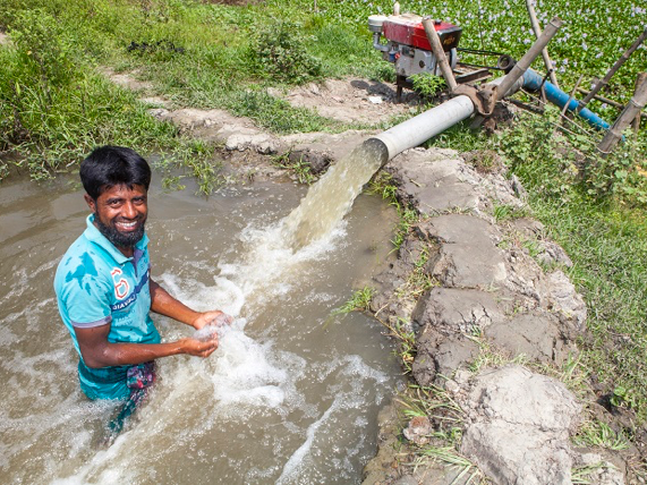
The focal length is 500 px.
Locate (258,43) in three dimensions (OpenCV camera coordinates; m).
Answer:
(-0.99, -3.06, 7.69)

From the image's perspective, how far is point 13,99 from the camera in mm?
5559

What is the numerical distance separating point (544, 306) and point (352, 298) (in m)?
1.34

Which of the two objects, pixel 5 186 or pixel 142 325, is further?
pixel 5 186

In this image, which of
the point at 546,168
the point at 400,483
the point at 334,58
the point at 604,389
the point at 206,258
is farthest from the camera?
the point at 334,58

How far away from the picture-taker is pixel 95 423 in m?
2.88

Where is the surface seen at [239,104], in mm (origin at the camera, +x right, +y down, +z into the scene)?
(-1090, -1791, 6496)

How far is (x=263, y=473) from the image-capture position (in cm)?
266

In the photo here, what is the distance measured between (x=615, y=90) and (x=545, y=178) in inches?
165

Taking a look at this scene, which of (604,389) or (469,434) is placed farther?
(604,389)

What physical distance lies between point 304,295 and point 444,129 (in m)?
2.86

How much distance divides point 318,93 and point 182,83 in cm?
195

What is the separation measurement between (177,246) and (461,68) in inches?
208

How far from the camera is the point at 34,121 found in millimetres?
5572

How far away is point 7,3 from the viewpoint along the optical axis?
9319mm

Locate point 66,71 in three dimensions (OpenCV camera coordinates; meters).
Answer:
(-3.03, -2.01, 5.91)

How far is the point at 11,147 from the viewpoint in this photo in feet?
18.2

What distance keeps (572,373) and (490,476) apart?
3.40ft

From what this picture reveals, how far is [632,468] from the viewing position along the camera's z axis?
8.10 feet

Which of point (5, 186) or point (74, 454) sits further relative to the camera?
point (5, 186)

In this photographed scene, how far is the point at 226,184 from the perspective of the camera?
17.3 feet

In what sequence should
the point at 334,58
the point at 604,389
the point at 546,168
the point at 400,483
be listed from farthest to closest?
the point at 334,58 → the point at 546,168 → the point at 604,389 → the point at 400,483

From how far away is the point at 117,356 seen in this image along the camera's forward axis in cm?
223
